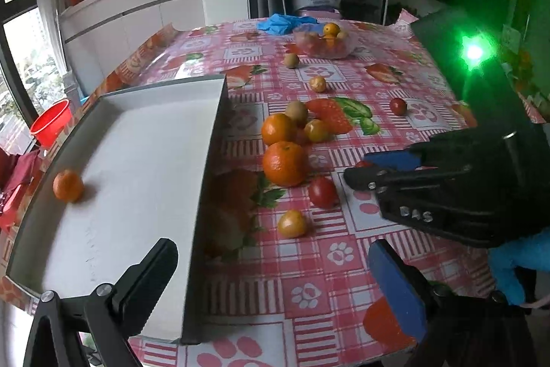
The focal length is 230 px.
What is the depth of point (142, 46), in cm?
43.7
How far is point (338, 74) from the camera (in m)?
0.350
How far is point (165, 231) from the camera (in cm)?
17.1
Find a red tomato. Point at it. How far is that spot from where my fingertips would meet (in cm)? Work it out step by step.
Where the fingertips would meet: at (272, 234), depth ≈ 13.1 cm
Red tomato: at (321, 190), depth ≈ 17.8 cm
Ahead = object depth - fingertip depth = 17.8 - 13.1 = 4.7 cm
Right of the fingertips ≈ 3.8 cm
Down from the fingertips ≈ -2.2 cm
Distance = √(ahead² + right² + down²) = √(4.7² + 3.8² + (-2.2)²) = 6.4 cm
